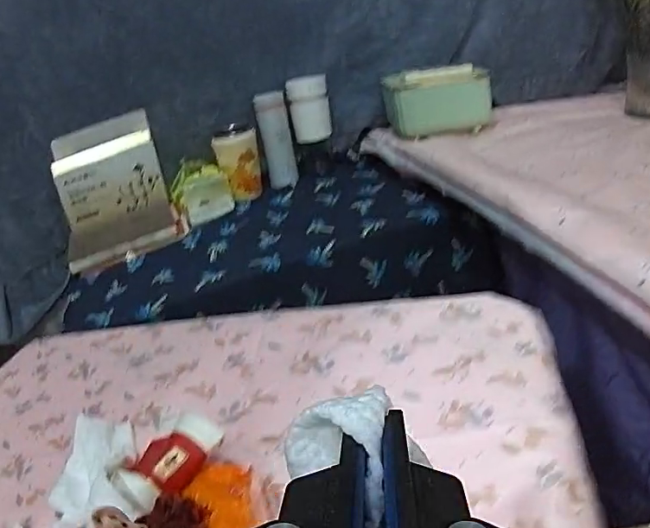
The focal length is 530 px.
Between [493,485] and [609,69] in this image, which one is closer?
[493,485]

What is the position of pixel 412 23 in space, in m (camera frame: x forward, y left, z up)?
(1.021, -0.171, 0.499)

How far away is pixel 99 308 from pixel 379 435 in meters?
0.753

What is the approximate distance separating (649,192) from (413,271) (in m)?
0.397

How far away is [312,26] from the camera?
99.2 cm

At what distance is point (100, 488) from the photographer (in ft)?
1.211

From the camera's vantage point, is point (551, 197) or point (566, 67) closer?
point (551, 197)

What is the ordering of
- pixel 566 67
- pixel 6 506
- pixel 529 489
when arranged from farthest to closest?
pixel 566 67
pixel 6 506
pixel 529 489

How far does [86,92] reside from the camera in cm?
93.4

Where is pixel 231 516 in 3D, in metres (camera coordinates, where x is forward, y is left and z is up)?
(0.334, 0.067, -0.170)

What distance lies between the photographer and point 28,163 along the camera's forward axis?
91.9 cm

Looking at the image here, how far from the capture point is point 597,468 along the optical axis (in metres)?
0.763

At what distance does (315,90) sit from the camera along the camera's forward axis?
104.0 cm

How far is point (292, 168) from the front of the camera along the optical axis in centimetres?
109.1

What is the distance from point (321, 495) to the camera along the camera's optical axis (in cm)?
9.1

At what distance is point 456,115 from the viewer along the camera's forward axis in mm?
955

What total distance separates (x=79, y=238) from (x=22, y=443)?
53.1 cm

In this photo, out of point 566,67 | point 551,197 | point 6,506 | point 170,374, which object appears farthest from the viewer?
point 566,67

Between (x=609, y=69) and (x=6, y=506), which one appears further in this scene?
(x=609, y=69)

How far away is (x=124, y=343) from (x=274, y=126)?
1.899ft

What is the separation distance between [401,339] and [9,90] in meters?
0.858

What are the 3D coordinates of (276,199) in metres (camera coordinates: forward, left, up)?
(1.026, 0.094, 0.125)

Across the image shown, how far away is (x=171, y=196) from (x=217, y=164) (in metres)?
0.115
